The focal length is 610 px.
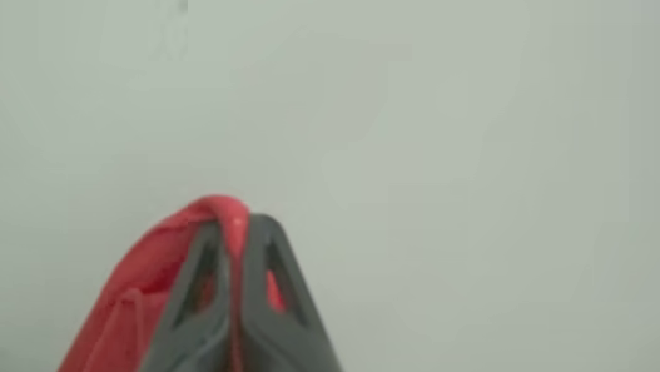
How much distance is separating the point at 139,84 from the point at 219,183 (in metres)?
0.097

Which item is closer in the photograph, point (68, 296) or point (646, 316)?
point (68, 296)

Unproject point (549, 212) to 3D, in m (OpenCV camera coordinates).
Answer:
(0.198, 0.025, 0.591)

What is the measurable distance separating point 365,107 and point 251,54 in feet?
0.332

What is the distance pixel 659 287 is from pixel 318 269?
1.313 ft

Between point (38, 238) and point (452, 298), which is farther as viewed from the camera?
point (452, 298)

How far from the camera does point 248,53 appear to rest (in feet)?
1.394

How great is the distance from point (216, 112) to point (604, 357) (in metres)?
0.542

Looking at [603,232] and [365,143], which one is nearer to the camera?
[365,143]

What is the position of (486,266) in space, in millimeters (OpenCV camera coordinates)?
(144, 76, 592)

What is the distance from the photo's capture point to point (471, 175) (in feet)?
1.777

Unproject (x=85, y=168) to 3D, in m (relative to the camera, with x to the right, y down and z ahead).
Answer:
(-0.174, -0.014, 0.410)

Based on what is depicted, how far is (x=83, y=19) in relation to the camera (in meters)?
0.373

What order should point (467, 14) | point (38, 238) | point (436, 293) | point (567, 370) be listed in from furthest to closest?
point (567, 370)
point (436, 293)
point (467, 14)
point (38, 238)

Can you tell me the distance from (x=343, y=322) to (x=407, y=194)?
0.436 feet

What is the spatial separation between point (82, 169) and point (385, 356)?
0.345 m

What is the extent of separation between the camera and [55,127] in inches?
15.42

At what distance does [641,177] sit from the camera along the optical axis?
0.610 meters

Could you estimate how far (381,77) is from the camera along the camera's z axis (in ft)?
1.545

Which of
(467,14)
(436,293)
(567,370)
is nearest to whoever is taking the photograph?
(467,14)

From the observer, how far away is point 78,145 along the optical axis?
40.2 cm

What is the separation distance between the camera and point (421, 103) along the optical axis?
0.493m

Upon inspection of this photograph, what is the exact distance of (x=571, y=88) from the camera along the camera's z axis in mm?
536
